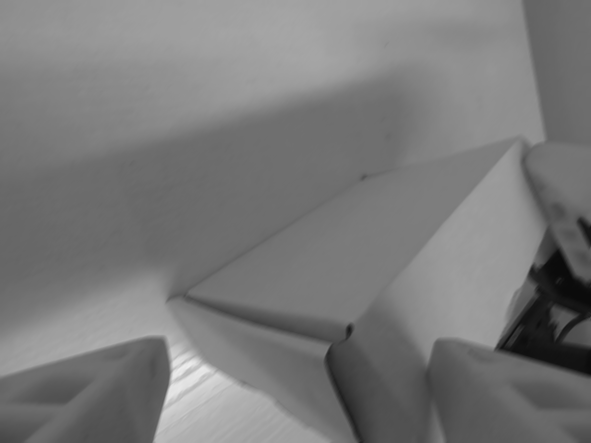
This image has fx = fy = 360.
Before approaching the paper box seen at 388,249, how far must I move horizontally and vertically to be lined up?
right: 0.027 m, up: 0.014 m
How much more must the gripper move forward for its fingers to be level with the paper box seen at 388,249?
0.030 m
